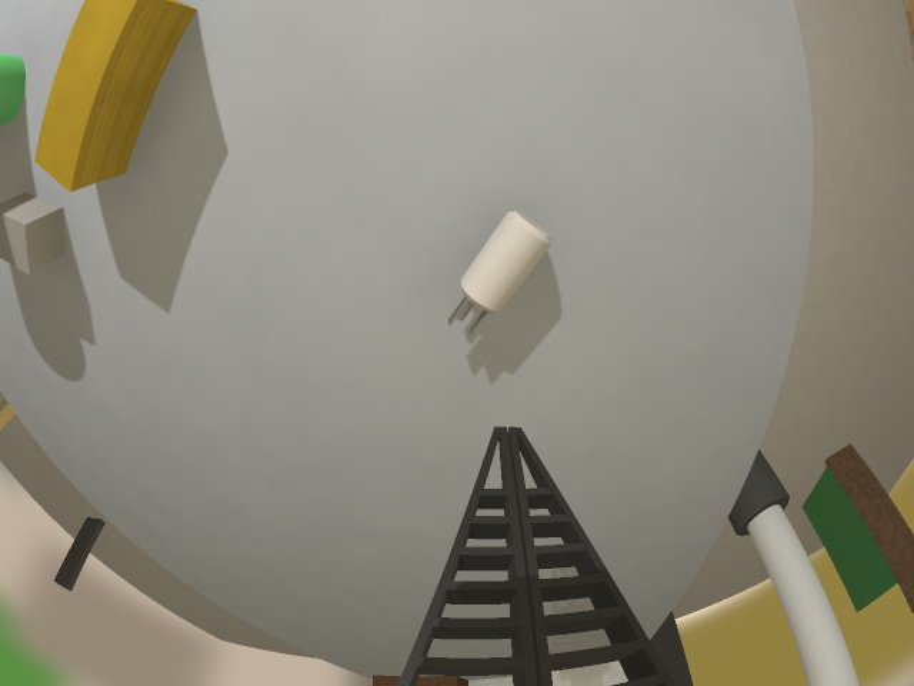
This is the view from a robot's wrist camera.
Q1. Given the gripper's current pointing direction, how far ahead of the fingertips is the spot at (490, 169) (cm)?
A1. To be level with the spot at (490, 169), the gripper must still advance 11 centimeters.

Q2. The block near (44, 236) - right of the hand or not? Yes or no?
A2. No

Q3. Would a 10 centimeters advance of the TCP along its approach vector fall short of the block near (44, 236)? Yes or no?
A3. No

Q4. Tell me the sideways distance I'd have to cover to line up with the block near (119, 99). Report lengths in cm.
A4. The lateral offset of the block near (119, 99) from the gripper fingertips is 19 centimeters to the left.

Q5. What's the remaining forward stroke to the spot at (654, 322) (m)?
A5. Measured along the approach axis, the fingertips are short of the spot at (654, 322) by 0.11 meters.

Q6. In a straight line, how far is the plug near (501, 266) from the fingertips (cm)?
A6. The gap between the jaw tips and the plug near (501, 266) is about 8 centimeters.

